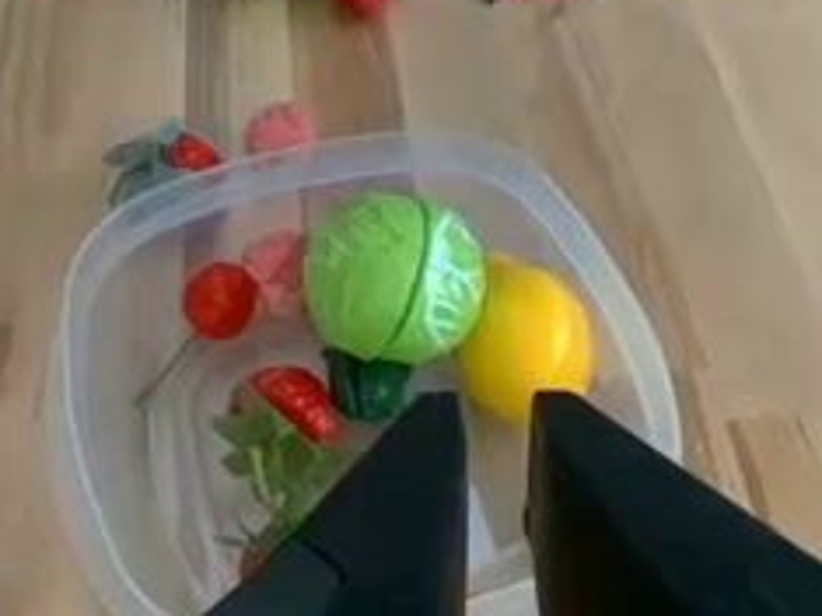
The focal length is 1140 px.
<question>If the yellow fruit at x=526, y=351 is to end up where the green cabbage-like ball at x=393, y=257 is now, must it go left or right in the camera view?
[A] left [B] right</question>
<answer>[A]</answer>
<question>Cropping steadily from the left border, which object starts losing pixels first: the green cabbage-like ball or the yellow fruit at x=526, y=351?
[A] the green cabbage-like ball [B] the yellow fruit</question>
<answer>[A]</answer>
